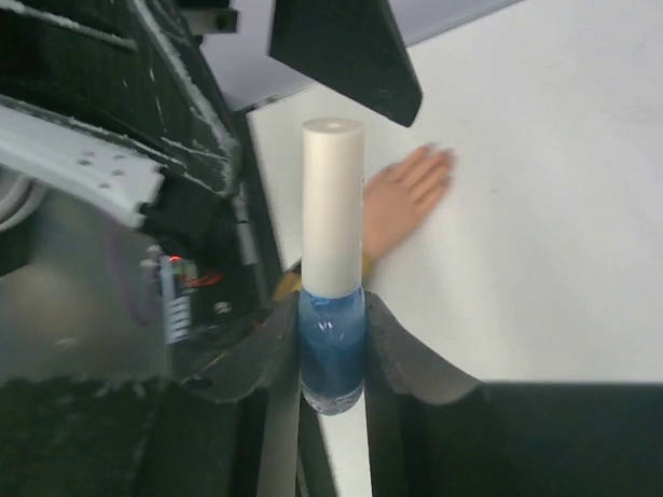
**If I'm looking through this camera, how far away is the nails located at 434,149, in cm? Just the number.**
54.9

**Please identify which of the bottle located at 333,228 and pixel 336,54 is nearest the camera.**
bottle located at 333,228

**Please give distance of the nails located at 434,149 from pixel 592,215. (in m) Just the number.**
0.201

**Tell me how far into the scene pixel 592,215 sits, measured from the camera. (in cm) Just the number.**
45.5

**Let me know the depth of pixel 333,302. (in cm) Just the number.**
11.1

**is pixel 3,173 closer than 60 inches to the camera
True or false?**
True.

